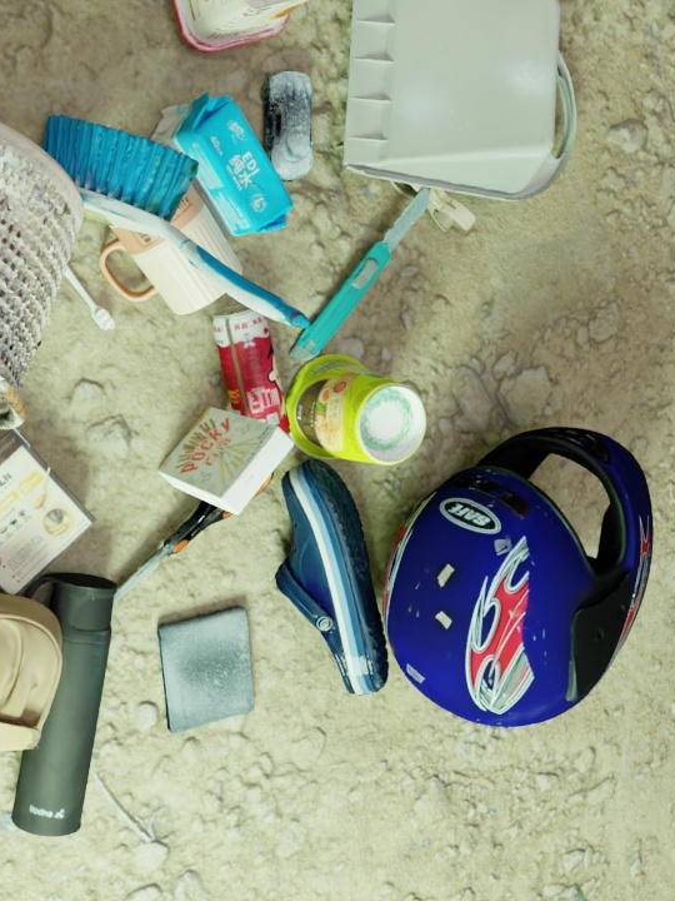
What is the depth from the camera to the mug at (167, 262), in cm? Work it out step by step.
Edge pixels: (105, 280), (215, 218)
Physical size across the line of sight ~ 11.7 cm
Size in the image = sqrt((215 - 105)**2 + (280 - 218)**2) = 126 px
Focal length ~ 1150 px
Depth = focal length * physical size / size in the image = 1150 * 11.7 / 126 = 106.8 cm
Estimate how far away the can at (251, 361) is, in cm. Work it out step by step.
Edge pixels: (246, 310), (269, 424)
Physical size across the line of sight ~ 11.4 cm
Size in the image = sqrt((269 - 246)**2 + (424 - 310)**2) = 116 px
Depth = focal length * physical size / size in the image = 1150 * 11.4 / 116 = 113.0 cm
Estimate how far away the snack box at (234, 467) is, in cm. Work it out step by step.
Edge pixels: (260, 419), (198, 499)
Physical size across the line of sight ~ 9.5 cm
Size in the image = sqrt((260 - 198)**2 + (499 - 419)**2) = 101 px
Depth = focal length * physical size / size in the image = 1150 * 9.5 / 101 = 108.2 cm
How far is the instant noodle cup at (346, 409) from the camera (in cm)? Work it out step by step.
Edge pixels: (284, 413), (426, 413)
Physical size across the line of sight ~ 14.2 cm
Size in the image = 426 - 284 = 142 px
Depth = focal length * physical size / size in the image = 1150 * 14.2 / 142 = 115.0 cm
